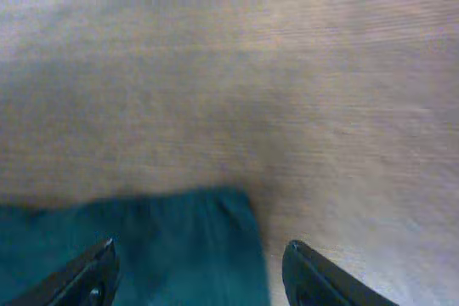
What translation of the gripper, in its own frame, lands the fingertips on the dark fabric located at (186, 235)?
left 0.7 centimetres, then down 2.6 centimetres, then forward 3.9 centimetres

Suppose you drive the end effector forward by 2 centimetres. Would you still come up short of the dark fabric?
yep

